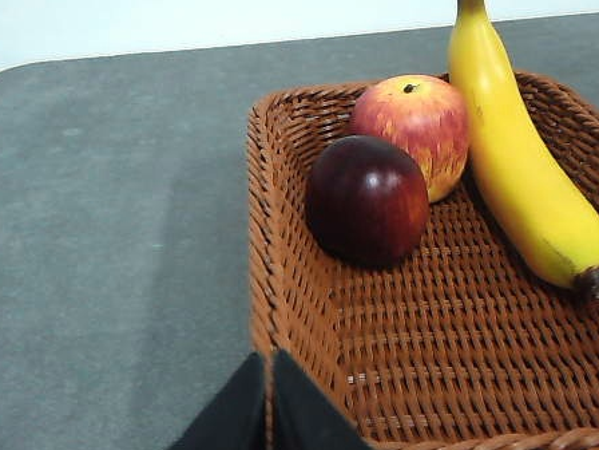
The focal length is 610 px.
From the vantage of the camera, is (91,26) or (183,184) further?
(91,26)

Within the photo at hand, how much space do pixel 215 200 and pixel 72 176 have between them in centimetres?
12.0

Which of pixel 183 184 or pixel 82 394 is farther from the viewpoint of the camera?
pixel 183 184

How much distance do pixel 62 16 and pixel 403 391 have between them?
0.583m

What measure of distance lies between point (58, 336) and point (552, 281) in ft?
0.789

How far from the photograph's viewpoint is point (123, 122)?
1.717 ft

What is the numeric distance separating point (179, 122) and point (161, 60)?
0.617 ft

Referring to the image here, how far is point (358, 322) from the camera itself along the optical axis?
0.946 ft

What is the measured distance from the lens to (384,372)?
26.3 centimetres

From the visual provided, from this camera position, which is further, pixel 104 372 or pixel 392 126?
pixel 392 126

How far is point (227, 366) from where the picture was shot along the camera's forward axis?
28.0cm

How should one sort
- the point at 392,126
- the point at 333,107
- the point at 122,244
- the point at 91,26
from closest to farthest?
1. the point at 392,126
2. the point at 122,244
3. the point at 333,107
4. the point at 91,26

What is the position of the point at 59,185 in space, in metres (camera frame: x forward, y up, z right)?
(0.432, 0.029, -0.173)

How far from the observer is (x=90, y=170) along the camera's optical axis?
44.8 centimetres

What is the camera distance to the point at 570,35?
2.131 feet

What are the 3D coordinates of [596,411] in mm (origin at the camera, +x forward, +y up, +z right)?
(245, -73, 116)

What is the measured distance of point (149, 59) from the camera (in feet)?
2.209

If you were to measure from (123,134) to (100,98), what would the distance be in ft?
0.336

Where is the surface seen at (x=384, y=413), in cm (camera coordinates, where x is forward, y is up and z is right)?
(24.7, -7.6, 3.4)

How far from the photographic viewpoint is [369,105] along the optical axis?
34.5 cm

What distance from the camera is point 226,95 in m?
0.566

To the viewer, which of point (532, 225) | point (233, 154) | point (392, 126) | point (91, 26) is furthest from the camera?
point (91, 26)

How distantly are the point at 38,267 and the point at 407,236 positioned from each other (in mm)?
212
